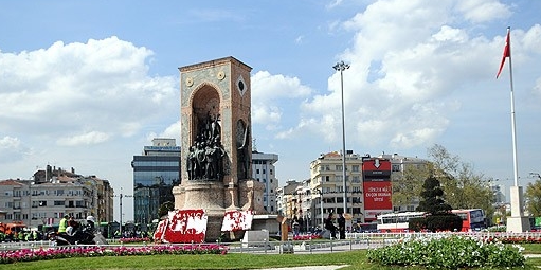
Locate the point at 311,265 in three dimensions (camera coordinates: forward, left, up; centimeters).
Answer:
(2224, -135, -426)

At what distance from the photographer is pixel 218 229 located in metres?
41.2

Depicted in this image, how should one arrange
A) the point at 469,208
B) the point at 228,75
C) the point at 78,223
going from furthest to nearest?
the point at 469,208, the point at 228,75, the point at 78,223

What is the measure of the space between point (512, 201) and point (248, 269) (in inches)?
831

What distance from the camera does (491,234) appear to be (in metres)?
32.5

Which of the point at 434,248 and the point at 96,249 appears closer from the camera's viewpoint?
the point at 434,248

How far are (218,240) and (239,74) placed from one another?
11.9m

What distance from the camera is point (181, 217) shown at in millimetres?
40370

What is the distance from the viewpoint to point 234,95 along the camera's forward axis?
44037 mm

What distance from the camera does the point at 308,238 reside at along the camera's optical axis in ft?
144

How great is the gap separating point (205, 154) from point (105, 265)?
1999 cm

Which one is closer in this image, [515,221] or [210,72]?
[515,221]

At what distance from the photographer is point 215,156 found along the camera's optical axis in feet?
142

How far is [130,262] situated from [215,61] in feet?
72.2

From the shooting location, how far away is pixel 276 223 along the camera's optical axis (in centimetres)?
4090

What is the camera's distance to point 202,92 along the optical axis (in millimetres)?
45956

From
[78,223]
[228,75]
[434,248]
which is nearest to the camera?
[434,248]

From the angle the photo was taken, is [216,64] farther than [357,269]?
Yes

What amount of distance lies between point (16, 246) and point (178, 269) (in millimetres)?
20354

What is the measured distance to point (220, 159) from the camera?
43.5 m

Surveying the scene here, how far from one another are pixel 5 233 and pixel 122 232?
16.6 metres

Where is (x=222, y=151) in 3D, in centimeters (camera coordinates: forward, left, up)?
(4358, 307, -109)

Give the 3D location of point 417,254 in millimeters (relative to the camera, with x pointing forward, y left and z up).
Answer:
(16074, -3470, -2822)
